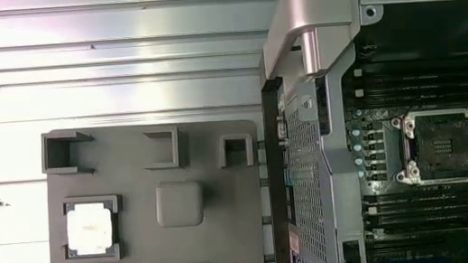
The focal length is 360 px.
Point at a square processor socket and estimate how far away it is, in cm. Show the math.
Pixel: (439, 140)
Opposite edges: (437, 111), (441, 183)
Apparent size = √((441 - 437)² + (183 - 111)²) = 72 px
Real size ≈ 7.4 cm
Distance = focal length · real size / apparent size = 360 · 7.4 / 72 = 37.0 cm
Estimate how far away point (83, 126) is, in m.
0.375
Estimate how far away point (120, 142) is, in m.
0.368
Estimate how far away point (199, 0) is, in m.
0.382
